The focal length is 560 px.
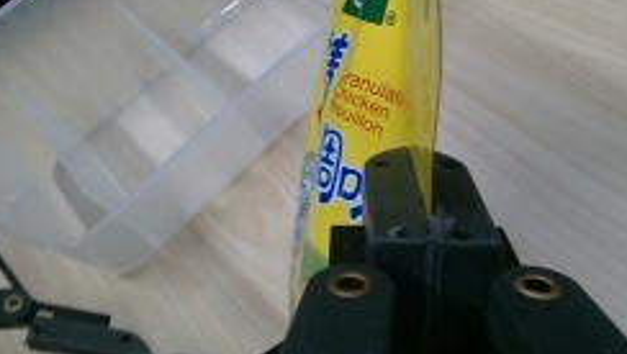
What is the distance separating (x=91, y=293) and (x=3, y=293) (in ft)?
0.432

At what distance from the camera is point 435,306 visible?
7.4 centimetres

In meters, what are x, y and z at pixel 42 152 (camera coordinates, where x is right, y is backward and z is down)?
(-0.174, -0.373, -0.016)

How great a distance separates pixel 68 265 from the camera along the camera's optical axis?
0.331 metres

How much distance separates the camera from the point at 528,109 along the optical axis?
277 millimetres

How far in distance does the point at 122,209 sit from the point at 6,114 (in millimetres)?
136

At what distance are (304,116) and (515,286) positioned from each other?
10.42 inches

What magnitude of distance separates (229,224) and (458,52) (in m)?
0.160

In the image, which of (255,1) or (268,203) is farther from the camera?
(255,1)

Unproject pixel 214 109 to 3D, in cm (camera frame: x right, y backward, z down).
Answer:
(-6.2, -35.7, -4.3)

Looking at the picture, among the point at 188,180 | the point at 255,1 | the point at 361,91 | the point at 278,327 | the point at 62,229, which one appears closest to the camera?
the point at 361,91

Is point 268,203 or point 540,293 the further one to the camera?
point 268,203

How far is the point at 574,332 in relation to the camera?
0.195ft

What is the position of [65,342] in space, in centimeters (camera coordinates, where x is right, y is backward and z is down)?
(-7.9, -18.8, 5.3)

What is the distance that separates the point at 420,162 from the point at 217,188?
231mm

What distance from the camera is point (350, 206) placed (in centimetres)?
10.9

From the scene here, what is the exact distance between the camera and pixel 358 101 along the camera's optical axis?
109 millimetres

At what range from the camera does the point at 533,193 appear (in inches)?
9.93

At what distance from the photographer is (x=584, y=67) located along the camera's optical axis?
27.8cm

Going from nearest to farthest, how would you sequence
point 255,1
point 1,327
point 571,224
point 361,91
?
point 361,91, point 1,327, point 571,224, point 255,1

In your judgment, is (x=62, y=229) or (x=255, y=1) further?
(x=255, y=1)

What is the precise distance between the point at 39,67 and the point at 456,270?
34.0 cm

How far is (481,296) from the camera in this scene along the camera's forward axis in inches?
2.90
